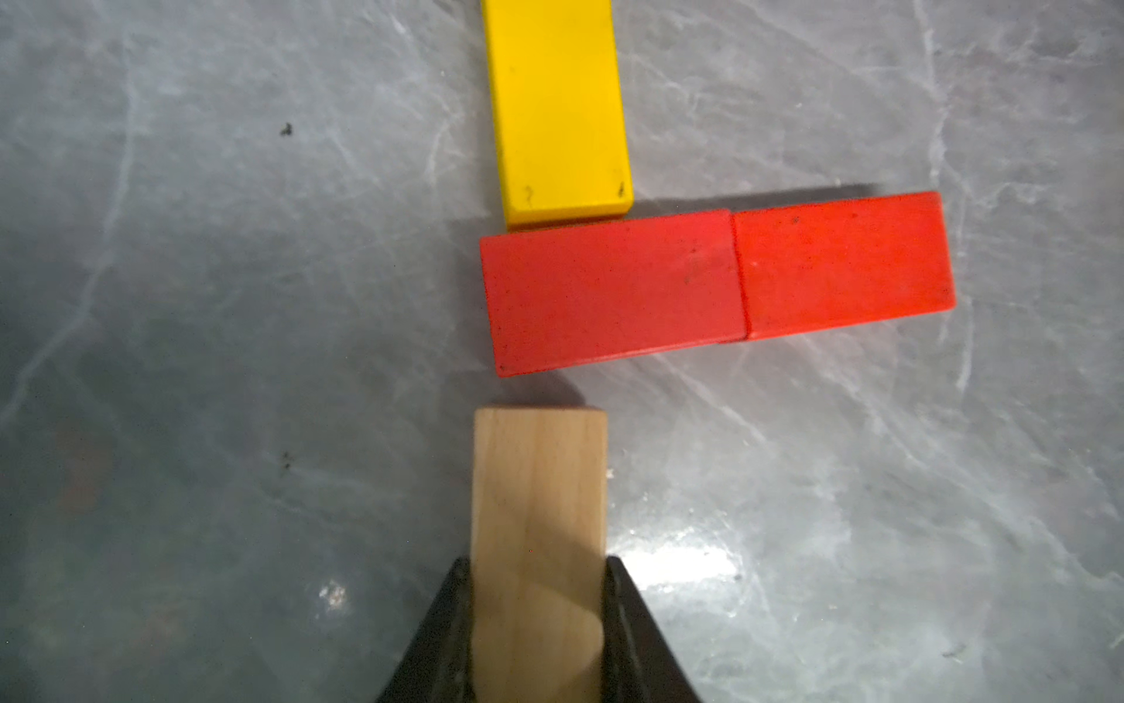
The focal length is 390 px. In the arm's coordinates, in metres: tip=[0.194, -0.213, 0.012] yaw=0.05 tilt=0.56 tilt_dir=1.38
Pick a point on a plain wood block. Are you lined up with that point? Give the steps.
Plain wood block: at (538, 517)
Where the gripper would land: (544, 575)
Gap right in the image ~ -0.004 m
Gap up in the image ~ 0.019 m
Image right, in the arm's axes = (cos(yaw), sin(yaw)) = (cos(0.05), sin(0.05)) = (0.999, 0.050)
Image up, in the arm's axes = (-sin(yaw), cos(yaw)) = (-0.050, 0.999)
Move = gap right * image right + gap up * image up = -0.004 * (0.999, 0.050) + 0.019 * (-0.050, 0.999) = (-0.005, 0.019) m
Target = tip + move = (0.194, -0.213) + (-0.005, 0.019) = (0.189, -0.194) m
Distance to move = sqrt((-0.005)**2 + 0.019**2) = 0.01965 m
Lined up (within 0.02 m)? 0.01965 < 0.02, so yes
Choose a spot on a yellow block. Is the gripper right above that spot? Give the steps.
Yellow block: at (557, 104)
Where the gripper would land: (544, 575)
Gap right in the image ~ 0.001 m
Gap up in the image ~ 0.104 m
Image right, in the arm's axes = (cos(yaw), sin(yaw)) = (cos(0.05), sin(0.05)) = (0.999, 0.050)
Image up, in the arm's axes = (-sin(yaw), cos(yaw)) = (-0.050, 0.999)
Move = gap right * image right + gap up * image up = 0.001 * (0.999, 0.050) + 0.104 * (-0.050, 0.999) = (-0.004, 0.104) m
Target = tip + move = (0.194, -0.213) + (-0.004, 0.104) = (0.190, -0.109) m
Distance to move = sqrt((-0.004)**2 + 0.104**2) = 0.104 m
Lined up (within 0.02 m)? 0.104 >= 0.02, so no
